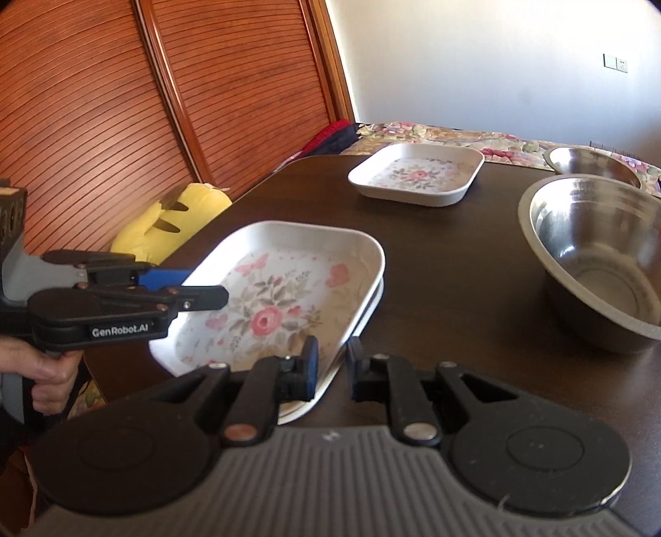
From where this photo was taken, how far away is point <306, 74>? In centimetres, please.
102.7 cm
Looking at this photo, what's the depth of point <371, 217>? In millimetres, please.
308 mm
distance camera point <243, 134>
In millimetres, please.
888 mm
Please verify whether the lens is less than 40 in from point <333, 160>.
yes
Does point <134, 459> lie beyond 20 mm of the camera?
yes
